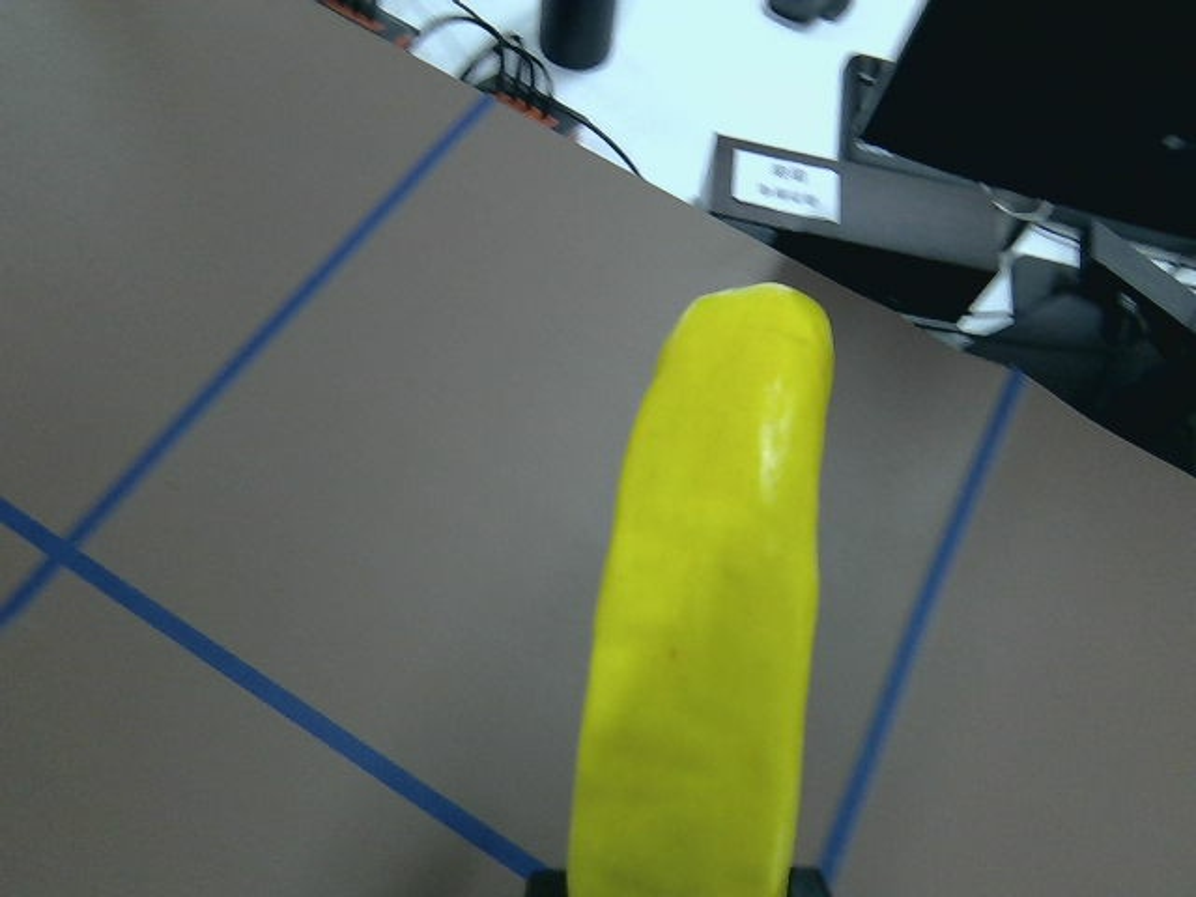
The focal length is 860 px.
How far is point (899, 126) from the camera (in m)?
0.568
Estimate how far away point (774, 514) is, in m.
0.131
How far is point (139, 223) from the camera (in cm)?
53.6
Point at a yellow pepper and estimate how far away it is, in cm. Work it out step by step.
Position in the image: (686, 785)
Opposite edges: (603, 583), (815, 604)
Apparent size = sqrt((815 - 603)**2 + (604 - 583)**2) = 213 px
Physical size ~ 3.3 cm
Distance = focal length * physical size / apparent size = 860 * 3.3 / 213 = 13.3 cm
